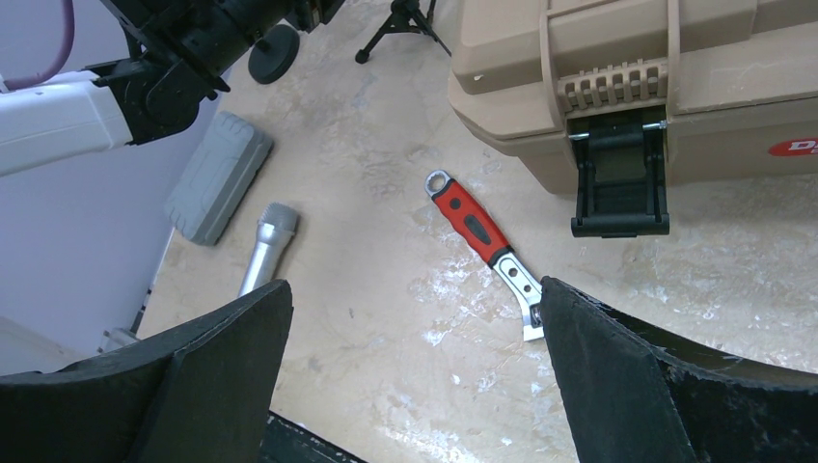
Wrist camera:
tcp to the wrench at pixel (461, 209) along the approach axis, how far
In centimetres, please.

Roughly 23.9 cm.

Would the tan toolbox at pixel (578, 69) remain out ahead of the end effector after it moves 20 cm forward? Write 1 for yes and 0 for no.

0

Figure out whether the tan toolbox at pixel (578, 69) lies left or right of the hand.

Right.

